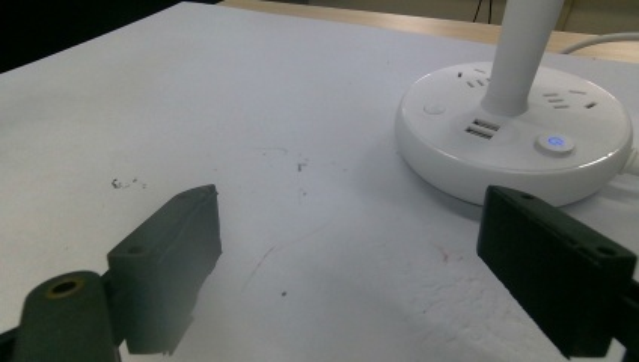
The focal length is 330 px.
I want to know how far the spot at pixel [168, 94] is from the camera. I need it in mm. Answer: 320mm.
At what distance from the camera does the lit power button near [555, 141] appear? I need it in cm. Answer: 15.4cm.
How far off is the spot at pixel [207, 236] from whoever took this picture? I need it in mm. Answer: 86mm.
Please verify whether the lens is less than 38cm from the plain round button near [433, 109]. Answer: Yes.
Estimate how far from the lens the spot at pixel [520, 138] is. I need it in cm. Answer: 16.2cm.
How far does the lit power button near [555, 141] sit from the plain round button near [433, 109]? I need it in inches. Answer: 2.5in.
